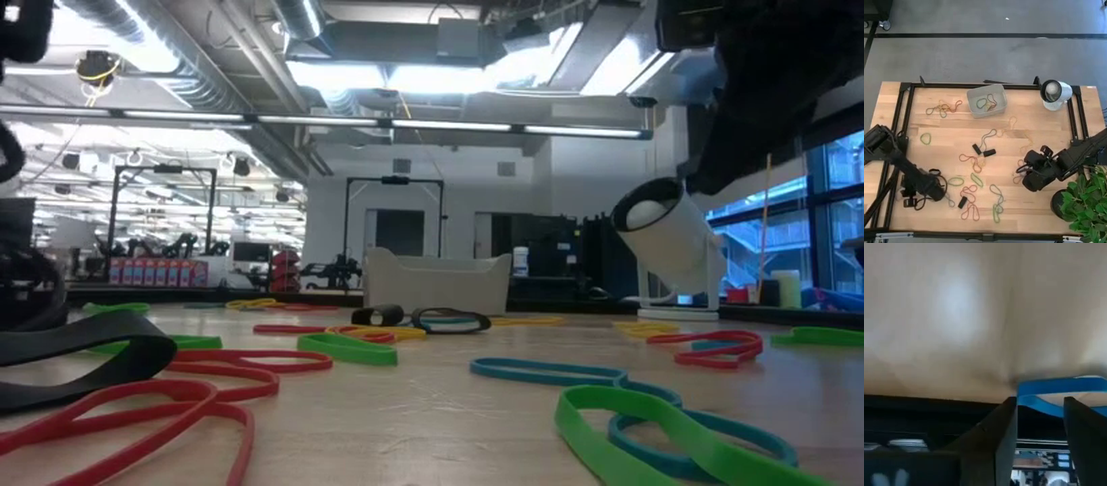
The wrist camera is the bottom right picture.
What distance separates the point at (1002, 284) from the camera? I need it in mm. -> About 46 mm.
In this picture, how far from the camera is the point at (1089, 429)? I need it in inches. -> Roughly 2.8 in.
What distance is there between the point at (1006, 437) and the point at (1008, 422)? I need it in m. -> Roughly 0.006 m in a straight line.
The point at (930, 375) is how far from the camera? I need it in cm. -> Depth: 9.2 cm.
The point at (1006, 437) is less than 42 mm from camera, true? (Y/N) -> N
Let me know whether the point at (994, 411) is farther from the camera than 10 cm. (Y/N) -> N
